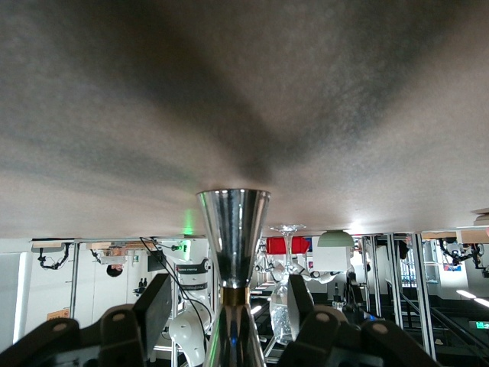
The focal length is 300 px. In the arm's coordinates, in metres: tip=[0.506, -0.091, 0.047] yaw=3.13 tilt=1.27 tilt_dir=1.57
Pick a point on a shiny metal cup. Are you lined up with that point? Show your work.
Shiny metal cup: pixel (234, 212)
Spot straight below the gripper: (225, 217)
Error right in the picture ≈ 0.006 m
Error up in the picture ≈ 0.024 m
Picture right, in the arm's axes = (cos(yaw), sin(yaw)) = (cos(3.13), sin(3.13)) = (-1.000, 0.012)
Picture up, in the arm's axes = (-sin(yaw), cos(yaw)) = (-0.012, -1.000)
Move = error right × picture right + error up × picture up = 0.006 × (-1.000, 0.012) + 0.024 × (-0.012, -1.000) = (-0.006, -0.024) m
Goal = tip + move = (0.506, -0.091) + (-0.006, -0.024) = (0.500, -0.115) m
Distance to move = √((-0.006)² + (-0.024)²) = 0.025 m
Lined up (within 0.02 m)? 0.025 ≥ 0.02, so no
